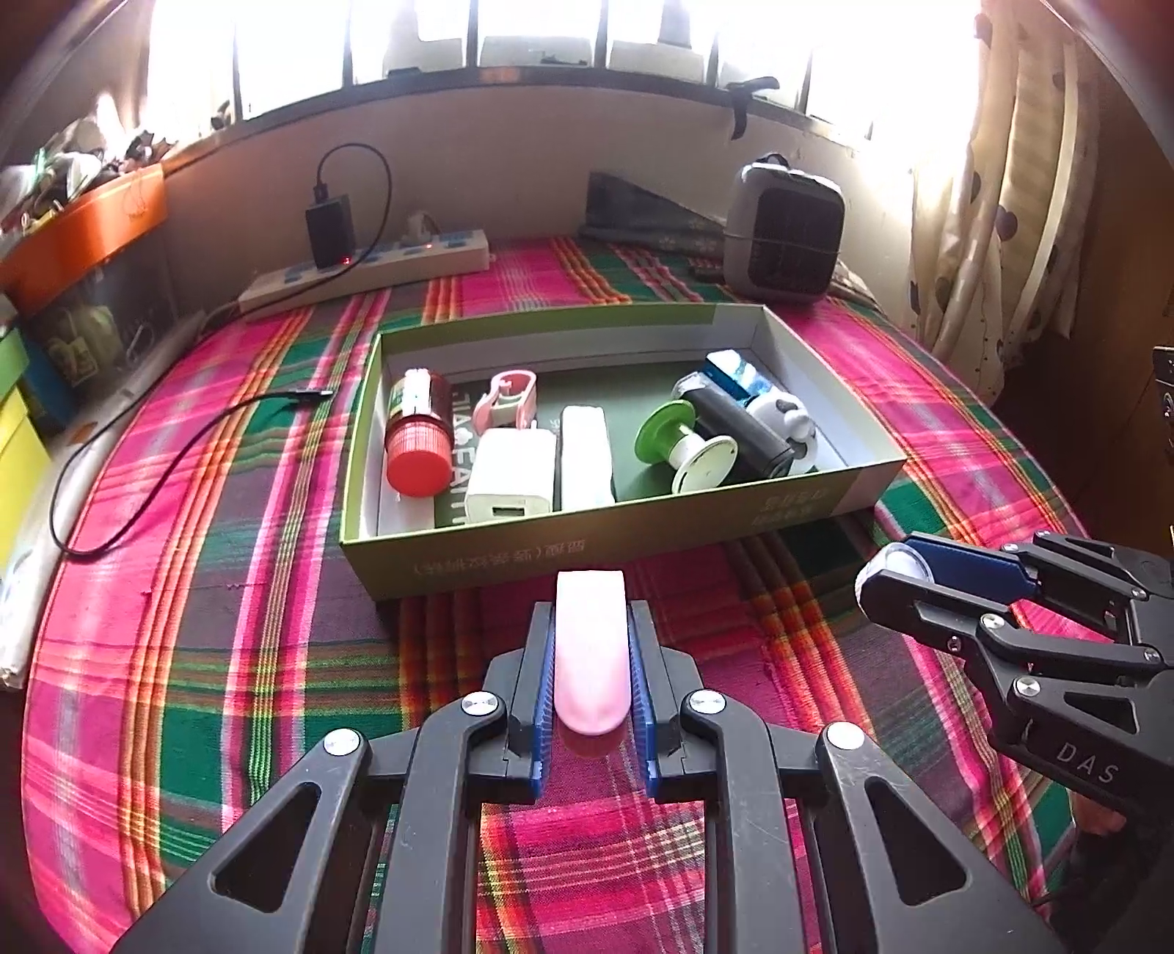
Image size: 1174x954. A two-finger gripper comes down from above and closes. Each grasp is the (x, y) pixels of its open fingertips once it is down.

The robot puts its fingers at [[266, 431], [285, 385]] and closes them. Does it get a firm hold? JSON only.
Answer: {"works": true}

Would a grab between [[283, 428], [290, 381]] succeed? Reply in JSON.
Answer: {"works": true}

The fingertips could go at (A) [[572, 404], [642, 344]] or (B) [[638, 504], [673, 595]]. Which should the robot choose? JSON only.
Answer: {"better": "B", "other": "too_narrow"}

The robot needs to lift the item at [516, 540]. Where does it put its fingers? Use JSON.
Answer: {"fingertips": [[330, 445], [506, 429]]}

